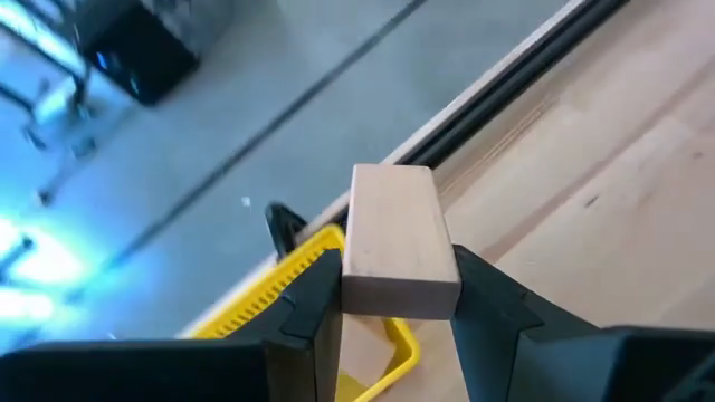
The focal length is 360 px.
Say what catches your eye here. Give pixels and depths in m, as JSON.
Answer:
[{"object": "yellow bin", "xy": [264, 293], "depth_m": 0.270}, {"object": "tan wooden block", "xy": [393, 228], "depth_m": 0.105}]

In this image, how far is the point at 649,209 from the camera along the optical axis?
0.781 ft

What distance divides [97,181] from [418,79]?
204.7 centimetres

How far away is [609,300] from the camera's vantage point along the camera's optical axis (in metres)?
0.224

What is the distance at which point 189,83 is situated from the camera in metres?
2.356

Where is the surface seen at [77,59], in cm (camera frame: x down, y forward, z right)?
(-93.4, 230.8, -182.1)

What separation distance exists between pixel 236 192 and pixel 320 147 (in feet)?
1.500

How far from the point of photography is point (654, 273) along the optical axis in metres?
0.221

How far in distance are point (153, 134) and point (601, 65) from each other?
2465 mm

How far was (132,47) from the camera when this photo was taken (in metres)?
2.167

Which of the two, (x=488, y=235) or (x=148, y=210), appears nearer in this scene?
(x=488, y=235)

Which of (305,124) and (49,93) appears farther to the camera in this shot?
(49,93)

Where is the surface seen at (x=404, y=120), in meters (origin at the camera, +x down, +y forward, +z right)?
(-0.347, 1.487, 0.185)

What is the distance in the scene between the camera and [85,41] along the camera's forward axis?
81.93 inches

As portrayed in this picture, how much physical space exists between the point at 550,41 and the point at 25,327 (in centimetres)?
258.6

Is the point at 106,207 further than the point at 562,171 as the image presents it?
Yes

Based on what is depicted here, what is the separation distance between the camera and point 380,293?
91mm

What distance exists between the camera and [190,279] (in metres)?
1.564
